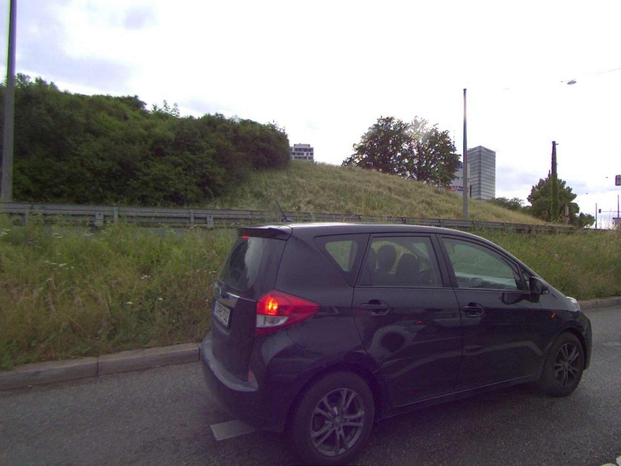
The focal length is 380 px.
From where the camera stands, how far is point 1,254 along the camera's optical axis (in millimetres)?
5619

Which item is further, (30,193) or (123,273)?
(30,193)

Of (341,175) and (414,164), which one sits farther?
(414,164)

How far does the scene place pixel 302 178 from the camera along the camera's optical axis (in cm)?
3113

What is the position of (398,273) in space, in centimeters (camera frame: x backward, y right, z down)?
(-311, 72, 32)

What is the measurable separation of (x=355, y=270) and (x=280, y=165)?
32.4m

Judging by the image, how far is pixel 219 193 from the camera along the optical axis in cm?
2575

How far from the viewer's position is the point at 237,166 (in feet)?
94.1

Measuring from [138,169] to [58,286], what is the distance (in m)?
17.8

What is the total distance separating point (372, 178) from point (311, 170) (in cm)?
640

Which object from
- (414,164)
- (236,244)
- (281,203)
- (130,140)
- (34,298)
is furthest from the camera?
(414,164)

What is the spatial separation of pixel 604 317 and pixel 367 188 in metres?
27.1

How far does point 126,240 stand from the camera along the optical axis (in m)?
6.91

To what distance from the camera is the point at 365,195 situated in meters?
30.9

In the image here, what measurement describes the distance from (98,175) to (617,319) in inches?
856

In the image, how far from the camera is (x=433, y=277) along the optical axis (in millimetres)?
2967

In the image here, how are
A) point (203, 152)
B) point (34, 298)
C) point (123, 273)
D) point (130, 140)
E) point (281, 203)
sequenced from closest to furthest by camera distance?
point (34, 298) → point (123, 273) → point (130, 140) → point (203, 152) → point (281, 203)

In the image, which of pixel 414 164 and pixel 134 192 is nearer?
pixel 134 192

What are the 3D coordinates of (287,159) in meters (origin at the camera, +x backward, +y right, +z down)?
(-37.91, -2.19, -6.93)

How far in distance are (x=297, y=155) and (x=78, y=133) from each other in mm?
22032

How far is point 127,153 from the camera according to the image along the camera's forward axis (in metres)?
20.6

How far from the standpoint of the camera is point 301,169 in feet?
119

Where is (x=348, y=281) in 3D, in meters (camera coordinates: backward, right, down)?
(-3.70, 0.38, 0.46)
